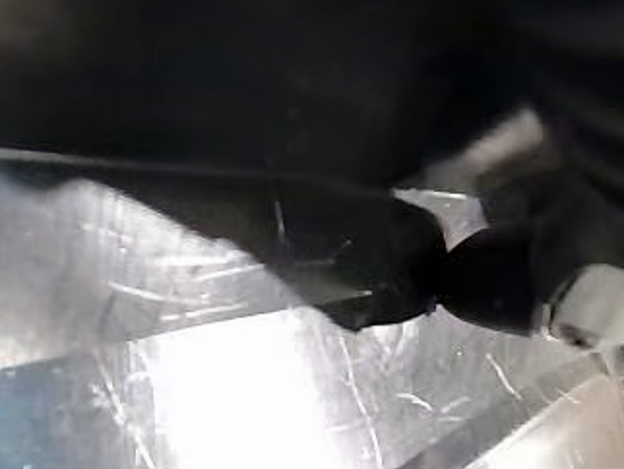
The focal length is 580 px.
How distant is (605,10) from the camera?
45 millimetres

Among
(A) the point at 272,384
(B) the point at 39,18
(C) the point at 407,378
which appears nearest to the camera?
(B) the point at 39,18

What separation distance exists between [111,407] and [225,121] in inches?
1.57

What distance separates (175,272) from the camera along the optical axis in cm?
8.2

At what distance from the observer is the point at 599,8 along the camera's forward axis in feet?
0.15

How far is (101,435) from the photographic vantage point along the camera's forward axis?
69mm

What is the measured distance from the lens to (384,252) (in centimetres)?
10.8

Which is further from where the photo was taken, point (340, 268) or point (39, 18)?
point (340, 268)

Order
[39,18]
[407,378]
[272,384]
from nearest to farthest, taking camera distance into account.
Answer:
[39,18] → [272,384] → [407,378]

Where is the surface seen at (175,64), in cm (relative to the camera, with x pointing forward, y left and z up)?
(6.8, 1.5, 1.8)

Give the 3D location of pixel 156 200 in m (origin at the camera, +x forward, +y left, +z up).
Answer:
(0.083, 0.022, 0.005)

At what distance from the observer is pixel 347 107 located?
0.266 ft

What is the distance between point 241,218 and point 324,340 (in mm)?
25

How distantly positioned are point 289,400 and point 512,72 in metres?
0.05

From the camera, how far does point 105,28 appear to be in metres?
0.06

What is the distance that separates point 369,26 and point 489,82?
1.9 centimetres

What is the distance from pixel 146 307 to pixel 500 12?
0.05 m

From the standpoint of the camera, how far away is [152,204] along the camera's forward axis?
0.08m

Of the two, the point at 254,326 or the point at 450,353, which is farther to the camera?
the point at 450,353

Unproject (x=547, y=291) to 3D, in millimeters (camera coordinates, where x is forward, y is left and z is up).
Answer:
(76, -29, -8)

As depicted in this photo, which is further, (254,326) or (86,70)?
(254,326)

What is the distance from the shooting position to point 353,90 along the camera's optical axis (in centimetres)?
7.8
